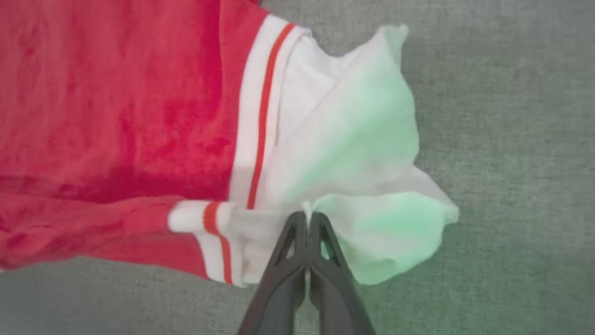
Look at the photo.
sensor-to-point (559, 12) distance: 10.9 centimetres.
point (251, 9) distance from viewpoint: 13.3 centimetres.
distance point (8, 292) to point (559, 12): 35.6 centimetres.
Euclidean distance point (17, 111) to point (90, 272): 10.8 centimetres.
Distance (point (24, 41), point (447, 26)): 23.7 centimetres.
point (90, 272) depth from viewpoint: 18.1 centimetres.
